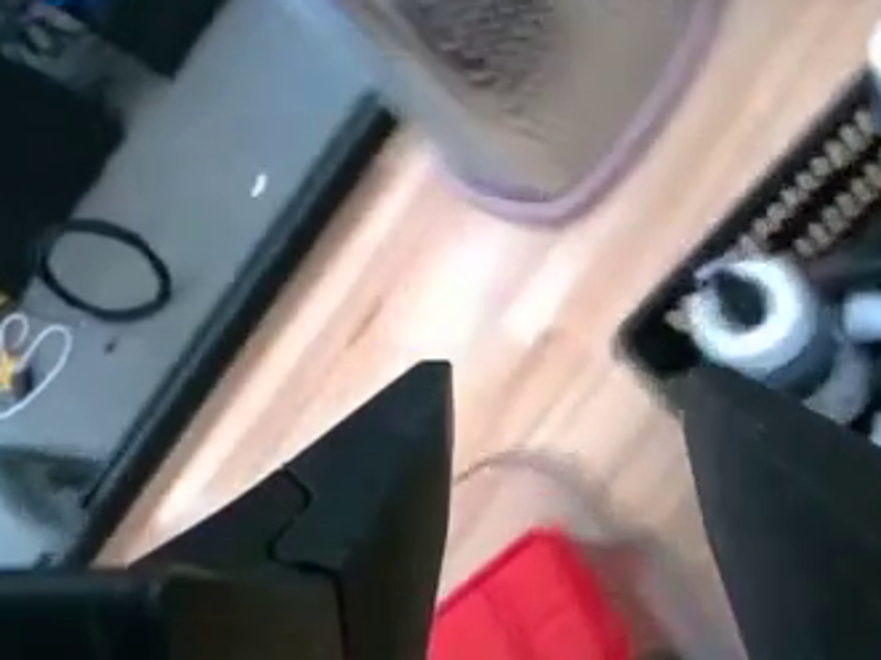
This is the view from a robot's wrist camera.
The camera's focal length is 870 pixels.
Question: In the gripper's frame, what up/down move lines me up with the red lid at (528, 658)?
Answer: Down: 12.5cm

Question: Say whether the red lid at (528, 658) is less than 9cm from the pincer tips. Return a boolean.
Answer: False

